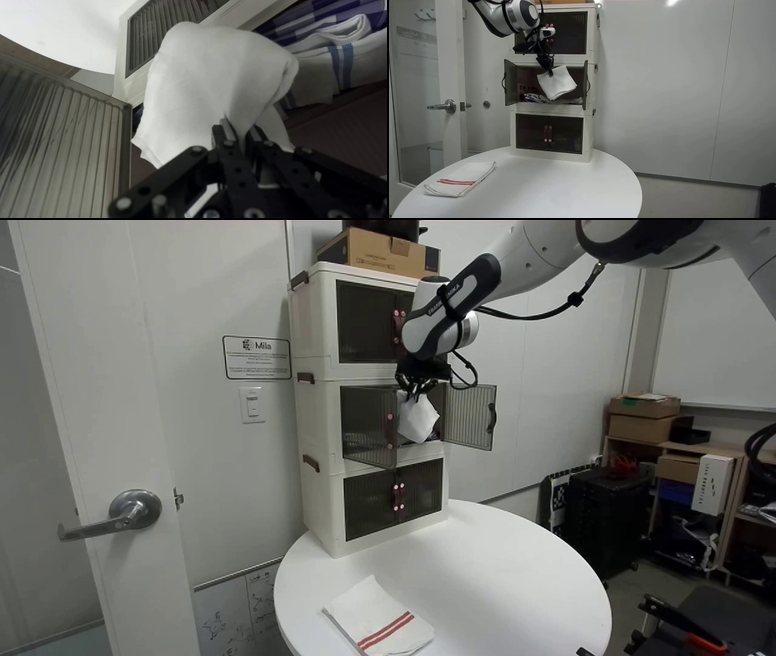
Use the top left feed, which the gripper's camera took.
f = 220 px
(1) distance from camera to the ribbed door panel @ [75, 139]? A rough figure will do.
Solution: The ribbed door panel @ [75, 139] lies at roughly 27 centimeters from the camera.
(2) What's the camera's distance to the blue-checked cloth @ [320, 16]? A rough figure will do.
Solution: The range from the camera to the blue-checked cloth @ [320, 16] is 25 centimeters.
(3) Which is the closer of the two, the spot at [90, 90] or the spot at [307, 196]?
Solution: Between the spot at [90, 90] and the spot at [307, 196], the one closer to the camera is the spot at [307, 196].
(4) What's the as-the-crow-flies distance from the blue-checked cloth @ [320, 16] to the ribbed door panel @ [75, 139]? A rough figure will do.
Solution: The estimated distance from the ribbed door panel @ [75, 139] to the blue-checked cloth @ [320, 16] is 32 centimeters.
(5) Need depth of the spot at [160, 160] from the camera. A rough figure will do.
Solution: The spot at [160, 160] lies at roughly 20 centimeters from the camera.
